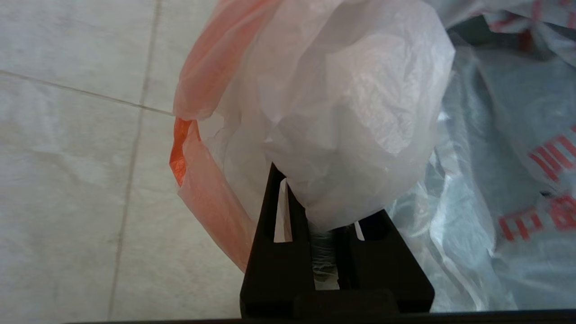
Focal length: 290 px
Input: Let me know the depth of point (92,292). Use cm. Tell me briefly.
Output: Looks like 41.0 centimeters.
Input: Tell me which of point (43,241) and point (31,94) is more distant from the lens. Answer in a sentence.
Output: That would be point (43,241).
Input: Between point (136,184) and point (43,241), how far is it, in cm? Answer in a sentence.
Output: My estimate is 14.2 centimeters.
Input: Camera-to-point (235,297) range, in cm? Answer in a sentence.
Output: The depth is 46.4 centimeters.
Input: From this vantage point, how far off is point (90,107), in cm? Tell me briefly.
Output: Around 31.2 centimeters.
Input: Distance of point (136,184) from the lens, in cm? Answer in a sentence.
Output: It's roughly 35.7 centimeters from the lens.
Input: How far off is point (31,94) from point (235,297), in cm? Answer in a sentence.
Output: I get 37.4 centimeters.
Input: How far is point (173,289) from where the picture was taken, in cm? Tell me briefly.
Output: Approximately 43.4 centimeters.
